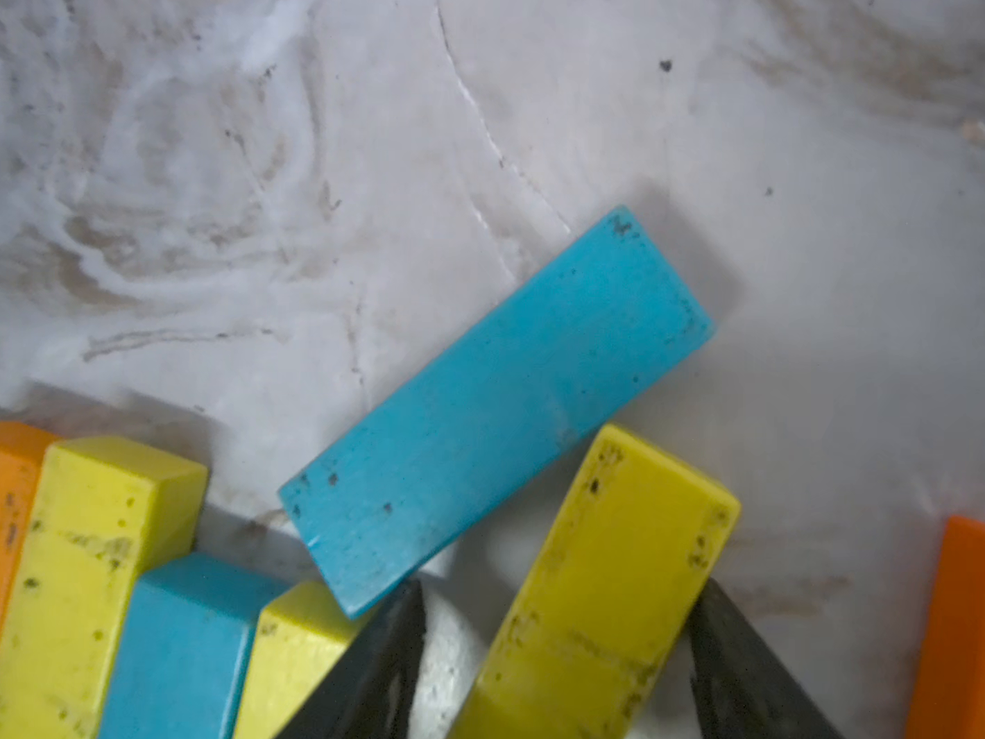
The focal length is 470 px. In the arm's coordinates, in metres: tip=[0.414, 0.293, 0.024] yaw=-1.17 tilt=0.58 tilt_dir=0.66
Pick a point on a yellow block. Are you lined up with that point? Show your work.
Yellow block: at (606, 578)
Going straight down, the gripper lands at: (560, 607)
Offset right in the picture: about 0.010 m
Offset up in the picture: about 0.010 m
Picture right, in the arm's axes = (cos(yaw), sin(yaw)) = (cos(-1.17), sin(-1.17)) = (0.390, -0.921)
Picture up, in the arm's axes = (-sin(yaw), cos(yaw)) = (0.921, 0.390)
Move = offset right * picture right + offset up * picture up = 0.010 * (0.390, -0.921) + 0.010 * (0.921, 0.390) = (0.013, -0.005) m
Goal = tip + move = (0.414, 0.293) + (0.013, -0.005) = (0.427, 0.288) m
Distance to move = sqrt(0.013^2 + (-0.005)^2) = 0.014 m
Lined up (within 0.02 m)? 0.014 < 0.02, so yes
